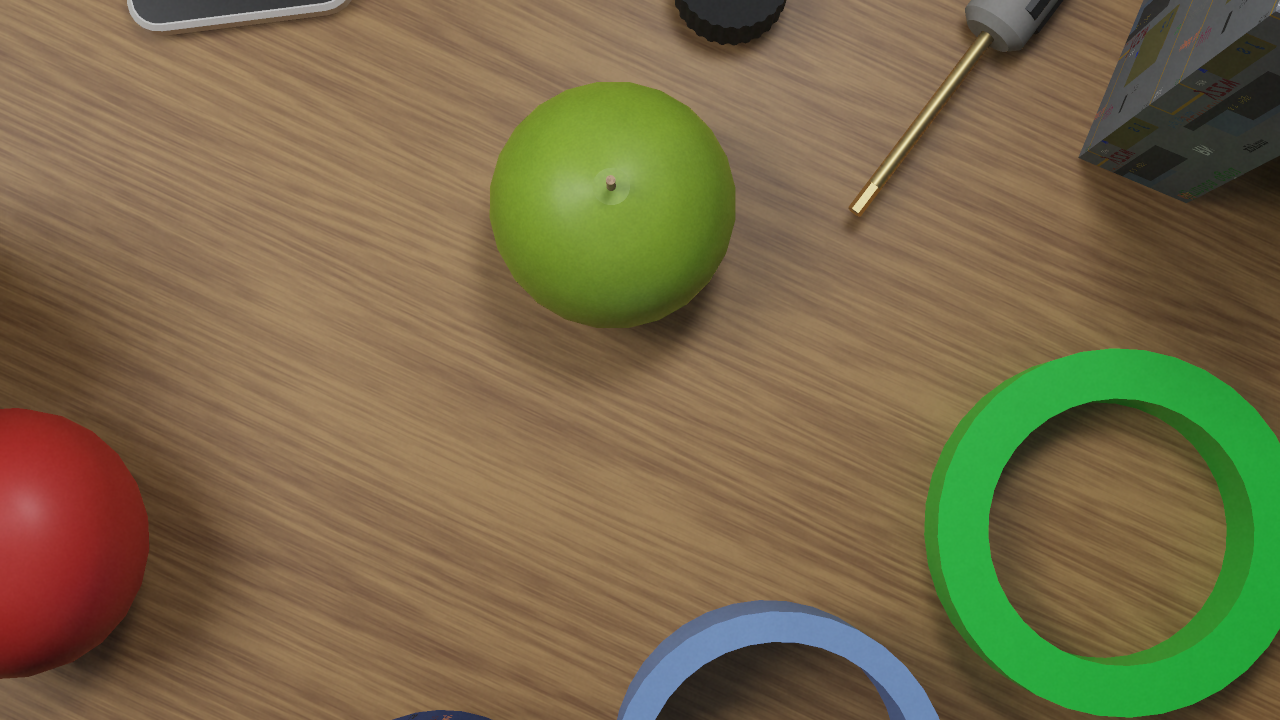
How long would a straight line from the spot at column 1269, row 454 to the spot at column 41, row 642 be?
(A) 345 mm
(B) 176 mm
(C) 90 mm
A
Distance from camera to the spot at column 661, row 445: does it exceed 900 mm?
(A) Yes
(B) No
B
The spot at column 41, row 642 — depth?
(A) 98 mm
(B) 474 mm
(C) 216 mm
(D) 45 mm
B
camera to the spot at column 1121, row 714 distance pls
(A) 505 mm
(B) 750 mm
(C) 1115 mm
A
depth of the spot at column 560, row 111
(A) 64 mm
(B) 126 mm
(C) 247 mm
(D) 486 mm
D
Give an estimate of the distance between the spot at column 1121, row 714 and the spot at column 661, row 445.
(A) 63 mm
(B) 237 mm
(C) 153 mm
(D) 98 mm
C
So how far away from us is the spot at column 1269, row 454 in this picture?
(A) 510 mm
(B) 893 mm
A
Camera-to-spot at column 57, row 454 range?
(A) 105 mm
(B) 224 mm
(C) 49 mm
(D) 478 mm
D
